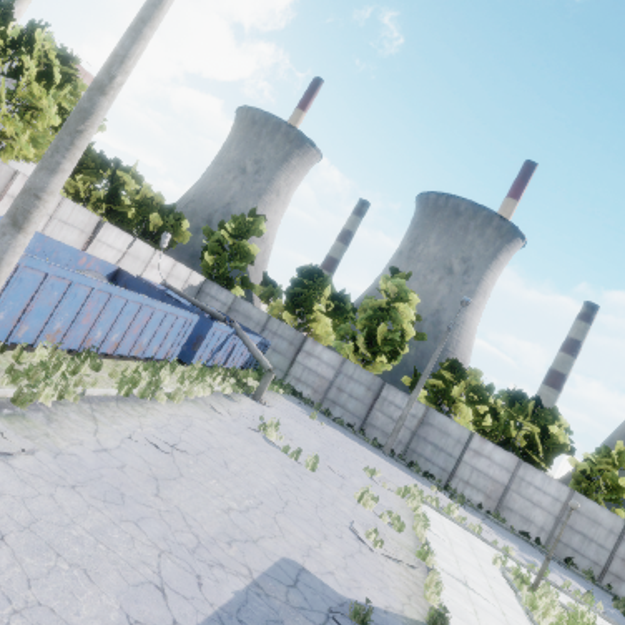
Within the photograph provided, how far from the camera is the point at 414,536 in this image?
60.6 feet

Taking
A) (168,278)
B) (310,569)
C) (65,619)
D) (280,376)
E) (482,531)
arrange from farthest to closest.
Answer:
(280,376) > (168,278) > (482,531) > (310,569) > (65,619)

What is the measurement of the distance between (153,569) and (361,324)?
3124cm

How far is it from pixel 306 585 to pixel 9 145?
19.7 m

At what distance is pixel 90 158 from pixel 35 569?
23.7 meters

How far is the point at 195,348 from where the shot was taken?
74.8 feet

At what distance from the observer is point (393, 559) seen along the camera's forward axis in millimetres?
14570

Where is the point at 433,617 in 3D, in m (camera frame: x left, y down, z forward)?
(-2.21, 5.75, 11.47)

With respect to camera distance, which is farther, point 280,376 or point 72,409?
point 280,376

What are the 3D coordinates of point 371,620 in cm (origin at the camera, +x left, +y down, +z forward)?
(-91, 508, 990)

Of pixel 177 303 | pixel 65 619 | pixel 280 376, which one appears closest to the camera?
pixel 65 619

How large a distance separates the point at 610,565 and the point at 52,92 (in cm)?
3718

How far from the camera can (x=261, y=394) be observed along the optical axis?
25718 millimetres

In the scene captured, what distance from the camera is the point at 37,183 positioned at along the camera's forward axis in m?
6.28

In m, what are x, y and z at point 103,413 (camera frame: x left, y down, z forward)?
(4.75, 2.23, 11.97)

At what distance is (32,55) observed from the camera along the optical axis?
18.4m

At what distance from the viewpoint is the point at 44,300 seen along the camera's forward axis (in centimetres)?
1198

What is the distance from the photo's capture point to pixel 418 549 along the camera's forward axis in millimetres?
17140

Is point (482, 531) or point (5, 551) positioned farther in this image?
point (482, 531)

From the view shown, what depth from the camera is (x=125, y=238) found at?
25760mm

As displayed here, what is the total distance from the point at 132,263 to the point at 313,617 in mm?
22498

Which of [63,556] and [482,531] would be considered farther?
[482,531]

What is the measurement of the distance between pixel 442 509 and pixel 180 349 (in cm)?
1404
